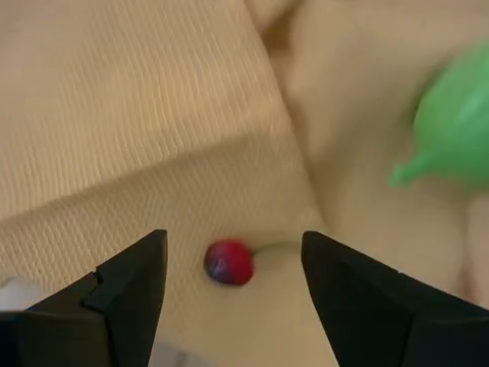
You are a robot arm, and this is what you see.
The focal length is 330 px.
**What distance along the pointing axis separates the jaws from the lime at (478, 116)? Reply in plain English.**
Projected onto the approach axis, the distance from the fingertips to the lime at (478, 116) comes to 0.9 inches.

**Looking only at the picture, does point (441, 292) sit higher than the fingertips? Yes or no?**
No.

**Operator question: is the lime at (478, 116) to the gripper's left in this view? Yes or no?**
no

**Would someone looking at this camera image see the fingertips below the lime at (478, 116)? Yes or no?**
Yes.

